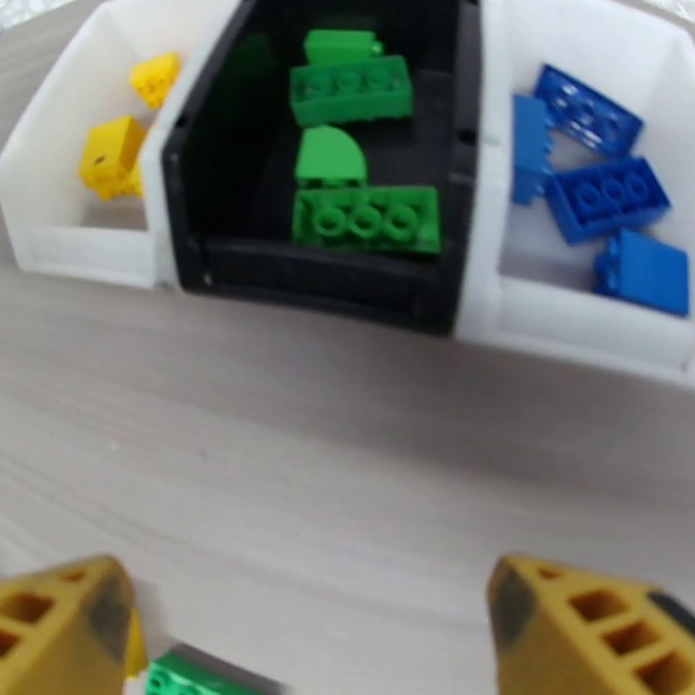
Q1. A card covers exactly one half of the image, right or left. Which half must it be if the white bin located at [526, 297] is showing?
[A] left
[B] right
A1. [A]

Q2. If this photo were rotated 90 degrees clockwise, would the yellow lego located at [152, 78] end up nearer the bottom or top?
[A] bottom
[B] top
A2. [B]

Q3. If the white bin located at [526, 297] were pushed sideways toward the image's middle, would it go left or right?
[A] left
[B] right
A3. [A]

